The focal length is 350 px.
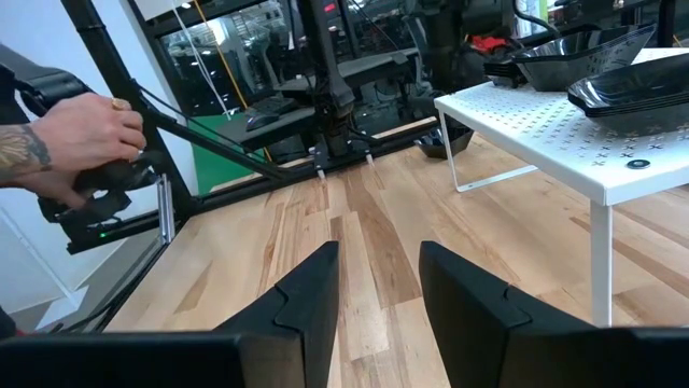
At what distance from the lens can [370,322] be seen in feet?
1.077

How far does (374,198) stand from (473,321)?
50.6 cm

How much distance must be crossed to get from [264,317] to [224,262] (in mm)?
510

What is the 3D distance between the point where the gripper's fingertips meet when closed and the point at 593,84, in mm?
221

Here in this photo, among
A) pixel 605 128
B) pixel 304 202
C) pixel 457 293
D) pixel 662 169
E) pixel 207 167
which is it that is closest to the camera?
pixel 457 293

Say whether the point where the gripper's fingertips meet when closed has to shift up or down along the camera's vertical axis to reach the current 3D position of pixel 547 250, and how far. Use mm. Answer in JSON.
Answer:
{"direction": "down", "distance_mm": 36}

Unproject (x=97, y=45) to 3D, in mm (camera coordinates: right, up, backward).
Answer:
(-451, 265, -616)

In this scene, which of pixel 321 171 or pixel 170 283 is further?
pixel 321 171

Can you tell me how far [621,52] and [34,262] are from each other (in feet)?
7.368

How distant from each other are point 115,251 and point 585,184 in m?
0.823

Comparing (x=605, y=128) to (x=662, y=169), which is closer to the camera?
(x=662, y=169)

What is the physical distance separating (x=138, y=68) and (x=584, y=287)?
3729mm

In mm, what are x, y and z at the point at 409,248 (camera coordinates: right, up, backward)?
(69, -63, -418)

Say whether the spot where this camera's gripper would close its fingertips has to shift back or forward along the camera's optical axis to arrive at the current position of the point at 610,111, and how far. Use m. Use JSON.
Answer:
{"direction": "forward", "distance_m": 0.082}

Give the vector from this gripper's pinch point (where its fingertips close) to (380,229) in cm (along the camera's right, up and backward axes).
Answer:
(2.9, -2.8, -37.3)

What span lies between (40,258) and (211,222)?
5.072 feet

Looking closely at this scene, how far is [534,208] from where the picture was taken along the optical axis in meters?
0.414

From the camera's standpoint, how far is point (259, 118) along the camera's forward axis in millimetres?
1305

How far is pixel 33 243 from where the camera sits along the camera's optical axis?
5.370ft

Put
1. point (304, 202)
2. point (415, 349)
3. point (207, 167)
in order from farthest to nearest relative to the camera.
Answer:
point (207, 167) > point (304, 202) > point (415, 349)

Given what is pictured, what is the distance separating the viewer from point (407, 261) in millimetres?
398

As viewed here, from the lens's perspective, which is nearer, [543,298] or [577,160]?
[577,160]

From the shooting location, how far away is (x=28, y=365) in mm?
36

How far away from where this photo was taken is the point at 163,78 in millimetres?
3428

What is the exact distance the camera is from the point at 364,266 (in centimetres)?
41.2

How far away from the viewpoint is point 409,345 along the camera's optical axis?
0.293 meters

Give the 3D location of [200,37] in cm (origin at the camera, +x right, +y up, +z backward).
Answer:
(-145.9, 152.8, -337.2)
